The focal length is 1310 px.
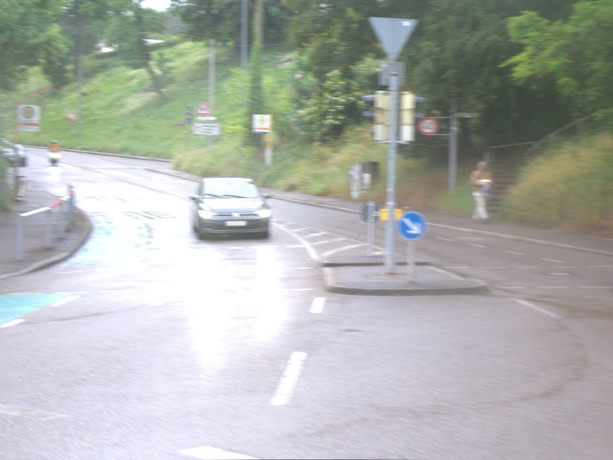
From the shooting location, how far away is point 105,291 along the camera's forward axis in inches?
767

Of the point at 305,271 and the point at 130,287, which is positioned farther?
the point at 305,271

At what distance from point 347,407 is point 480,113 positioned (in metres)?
37.2

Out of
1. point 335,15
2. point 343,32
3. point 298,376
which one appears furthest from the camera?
point 343,32

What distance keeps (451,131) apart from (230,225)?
20.4 metres

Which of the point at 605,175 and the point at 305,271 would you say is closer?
the point at 305,271

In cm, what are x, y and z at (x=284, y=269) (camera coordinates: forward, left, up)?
(2306, 39, -69)

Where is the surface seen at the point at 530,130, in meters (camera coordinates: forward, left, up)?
(45.49, -7.76, 3.44)

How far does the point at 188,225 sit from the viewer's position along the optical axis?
34.2m

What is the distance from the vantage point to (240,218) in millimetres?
31362

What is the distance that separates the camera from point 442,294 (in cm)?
1825

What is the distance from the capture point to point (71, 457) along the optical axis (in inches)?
310

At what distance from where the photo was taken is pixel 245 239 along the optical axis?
30.1 m

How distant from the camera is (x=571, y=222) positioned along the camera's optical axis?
3473cm

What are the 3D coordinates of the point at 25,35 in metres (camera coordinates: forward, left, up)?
(38.60, 8.27, 5.70)

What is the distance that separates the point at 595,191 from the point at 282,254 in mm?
11605

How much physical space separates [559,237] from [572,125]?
1616cm

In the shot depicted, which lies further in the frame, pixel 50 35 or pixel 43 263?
pixel 50 35

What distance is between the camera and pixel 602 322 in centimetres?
1492

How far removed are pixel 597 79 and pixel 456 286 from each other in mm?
15028

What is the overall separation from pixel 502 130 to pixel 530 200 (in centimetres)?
908

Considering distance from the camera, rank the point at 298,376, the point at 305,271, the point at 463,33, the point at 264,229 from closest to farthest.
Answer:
the point at 298,376
the point at 305,271
the point at 264,229
the point at 463,33

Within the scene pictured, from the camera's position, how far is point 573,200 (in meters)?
34.5
